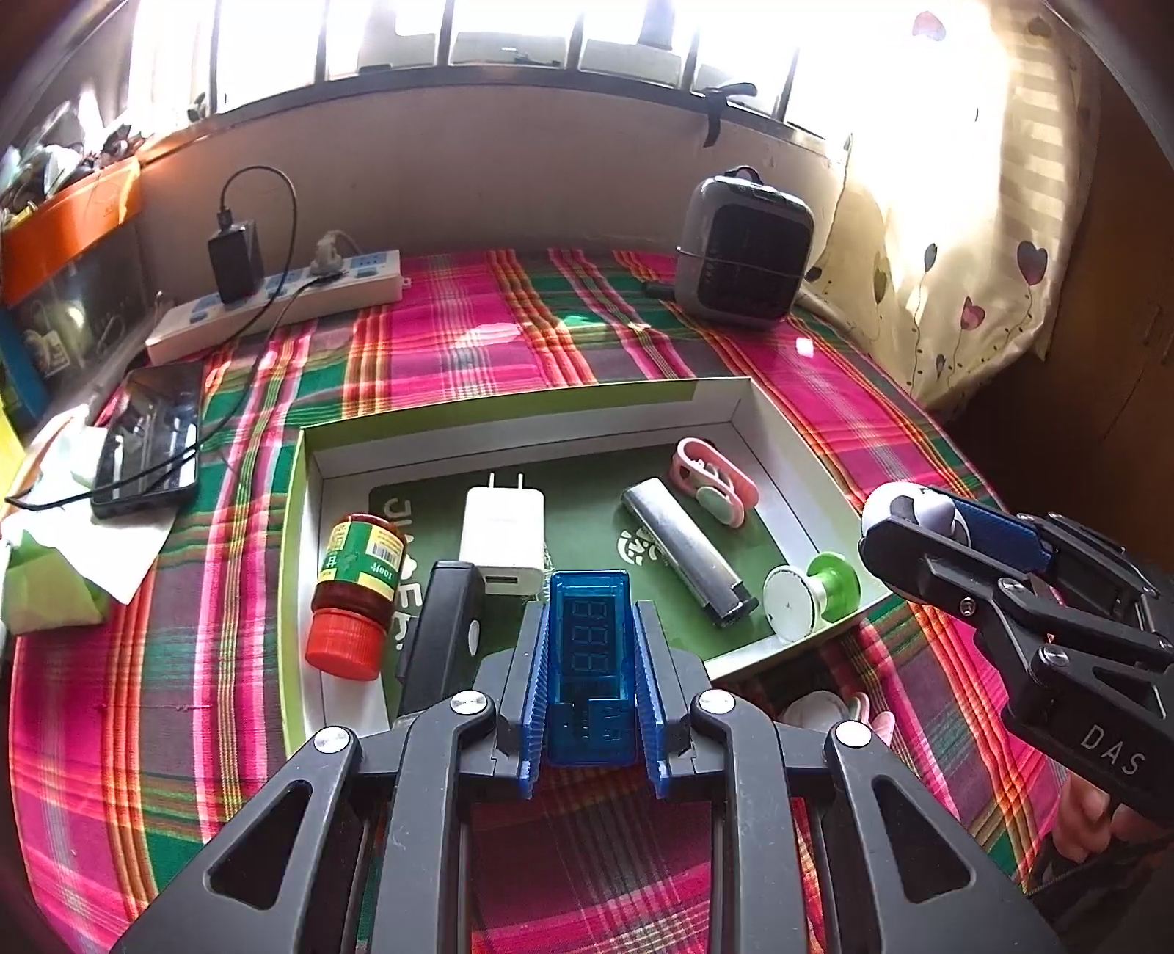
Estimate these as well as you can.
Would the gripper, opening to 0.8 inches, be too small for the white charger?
Yes

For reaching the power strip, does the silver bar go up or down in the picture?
Up

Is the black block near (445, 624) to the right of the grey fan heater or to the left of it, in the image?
Left

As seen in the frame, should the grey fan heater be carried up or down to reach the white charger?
Down

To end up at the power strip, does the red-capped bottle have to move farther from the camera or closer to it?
Farther

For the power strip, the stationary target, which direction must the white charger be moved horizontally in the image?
Left

